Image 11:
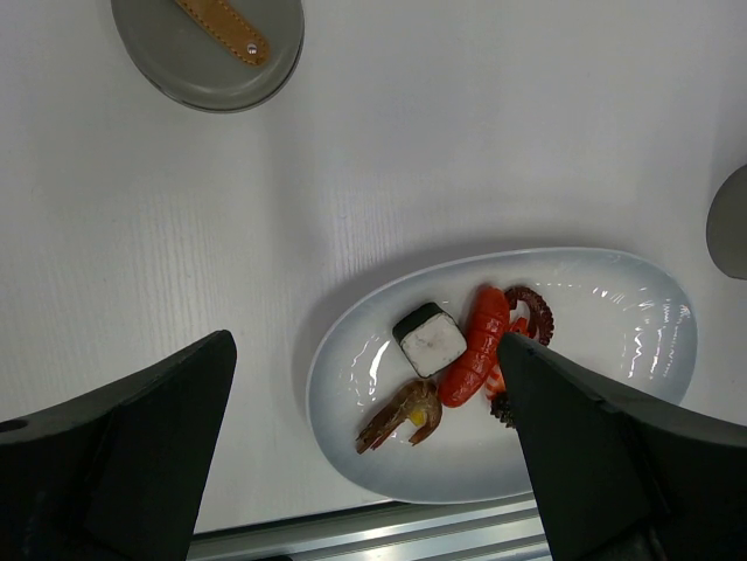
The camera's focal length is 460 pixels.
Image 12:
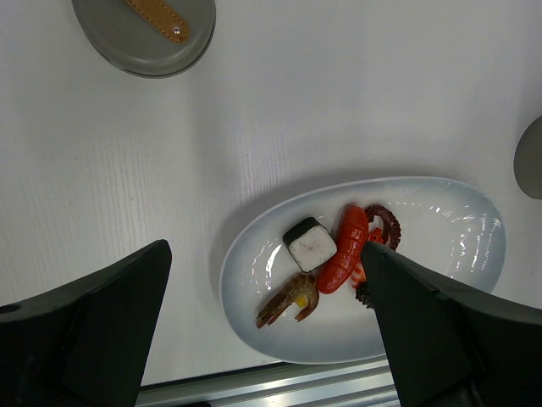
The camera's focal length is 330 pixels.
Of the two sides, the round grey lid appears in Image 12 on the right.
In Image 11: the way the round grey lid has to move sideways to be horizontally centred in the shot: left.
